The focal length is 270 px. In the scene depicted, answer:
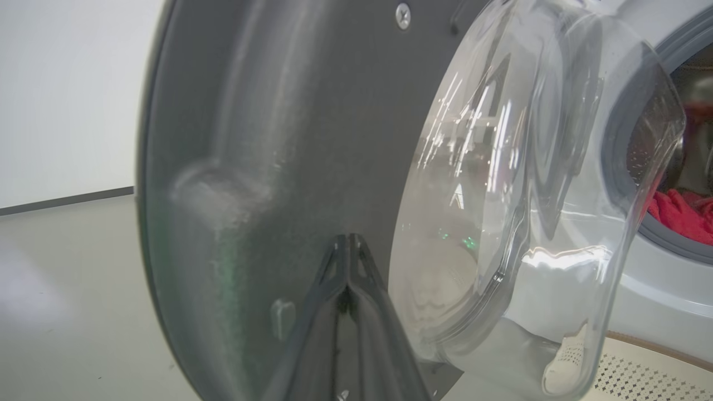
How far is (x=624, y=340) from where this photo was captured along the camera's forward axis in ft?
1.444

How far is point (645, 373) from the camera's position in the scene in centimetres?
43.7

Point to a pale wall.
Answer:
[66,94]

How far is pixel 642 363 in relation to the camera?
434 millimetres

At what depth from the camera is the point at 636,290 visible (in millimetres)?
408

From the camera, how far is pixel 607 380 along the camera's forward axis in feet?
1.572

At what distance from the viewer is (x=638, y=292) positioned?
0.407m
